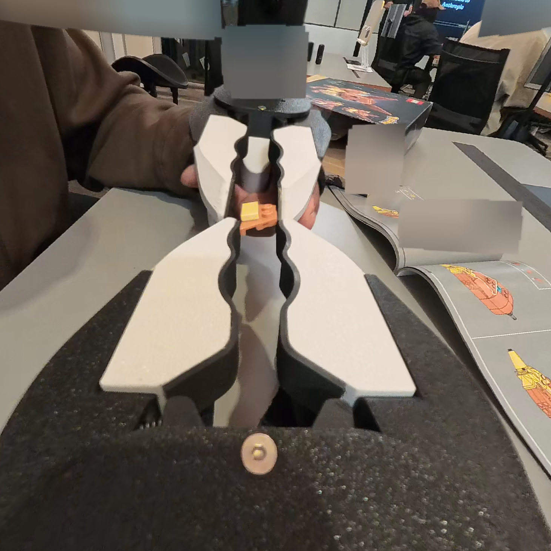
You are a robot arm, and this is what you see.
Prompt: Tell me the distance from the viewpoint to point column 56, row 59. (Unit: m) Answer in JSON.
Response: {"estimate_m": 0.265}

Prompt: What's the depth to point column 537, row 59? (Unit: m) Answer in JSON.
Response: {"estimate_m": 1.626}

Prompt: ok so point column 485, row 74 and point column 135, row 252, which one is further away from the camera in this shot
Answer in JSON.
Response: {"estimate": "point column 485, row 74"}

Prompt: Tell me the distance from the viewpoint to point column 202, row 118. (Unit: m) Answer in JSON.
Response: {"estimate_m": 0.188}

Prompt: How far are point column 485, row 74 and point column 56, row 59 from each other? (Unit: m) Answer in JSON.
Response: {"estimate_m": 2.238}

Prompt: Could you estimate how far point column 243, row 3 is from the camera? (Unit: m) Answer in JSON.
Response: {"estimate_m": 0.172}

